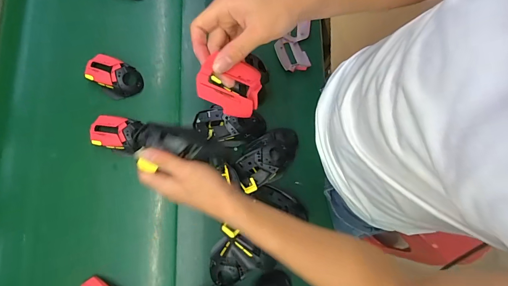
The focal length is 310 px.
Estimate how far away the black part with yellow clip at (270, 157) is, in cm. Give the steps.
Endpoints: (238, 182), (296, 133)
Actual size ~ 14.2 cm
Size in pixels = sqrt((296 - 238)**2 + (182 - 133)**2) = 76 px
Depth = focal length * actual size / size in pixels = 310 * 14.2 / 76 = 57.9 cm
